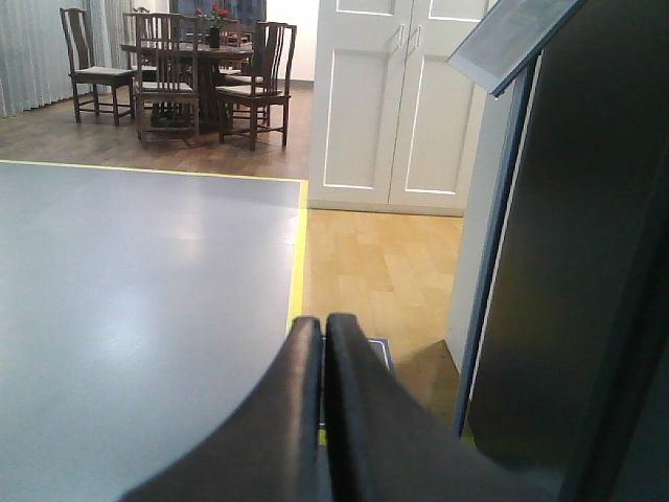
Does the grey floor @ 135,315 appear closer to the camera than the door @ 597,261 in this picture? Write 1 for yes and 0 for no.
0
